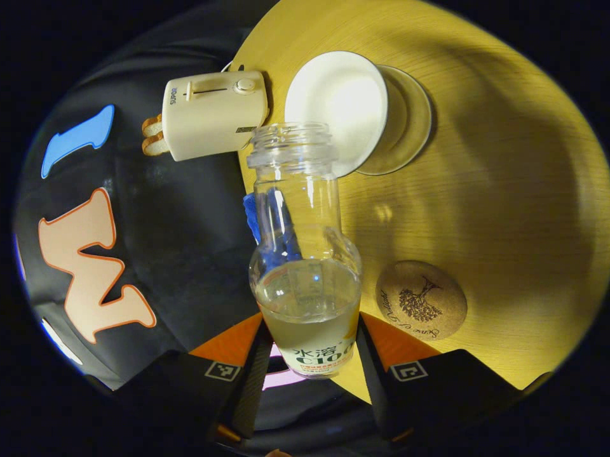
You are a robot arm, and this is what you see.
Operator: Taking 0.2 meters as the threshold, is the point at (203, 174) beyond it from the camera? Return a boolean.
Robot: true
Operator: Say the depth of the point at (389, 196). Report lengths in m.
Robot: Estimated at 0.141 meters.
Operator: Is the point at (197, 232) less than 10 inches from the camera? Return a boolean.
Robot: false
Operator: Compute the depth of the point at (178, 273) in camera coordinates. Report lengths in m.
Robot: About 0.383 meters.
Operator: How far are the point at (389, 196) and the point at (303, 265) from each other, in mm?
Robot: Somewhere around 96 millimeters.
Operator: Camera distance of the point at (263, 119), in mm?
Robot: Roughly 250 millimeters.
